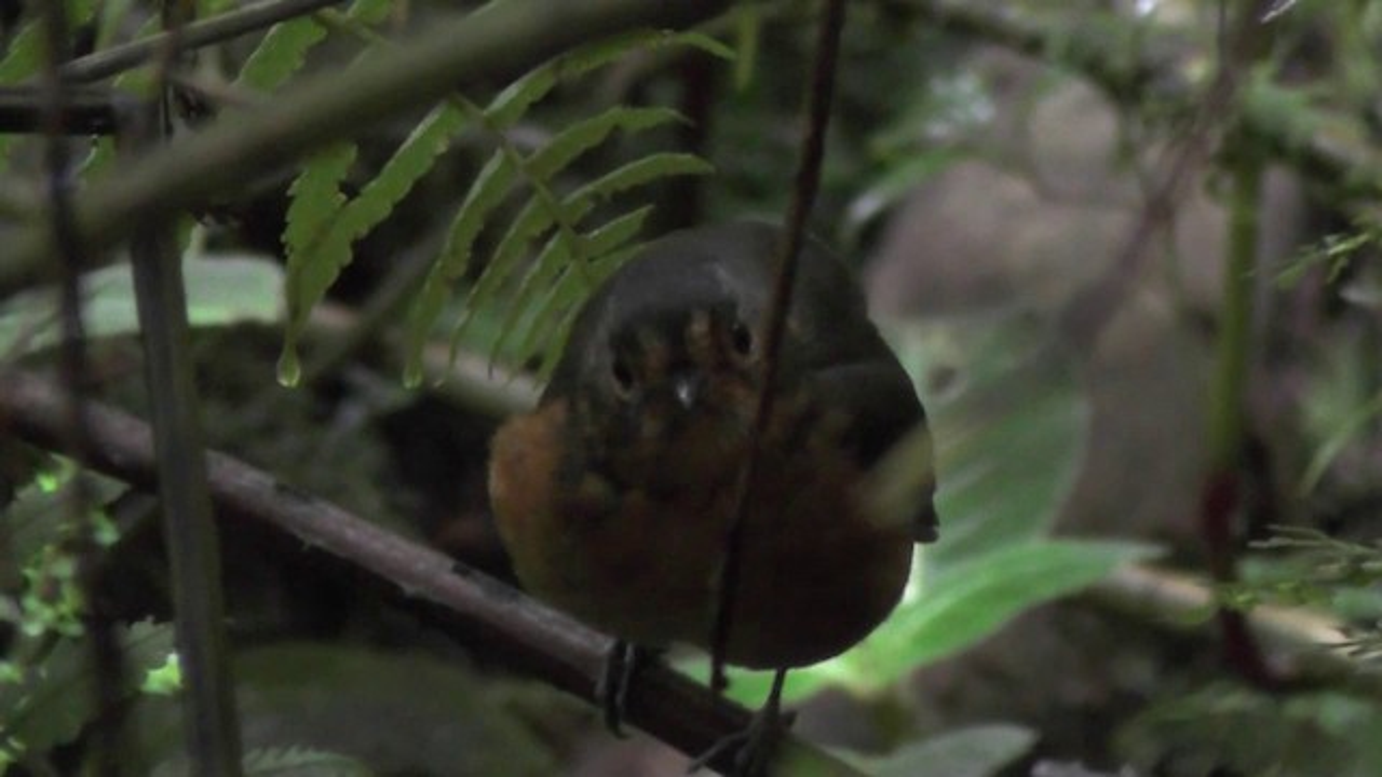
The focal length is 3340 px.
**So how far away from us is the green leaf at [953, 614] in this picture in cm? Leave out the unit.**
53.0

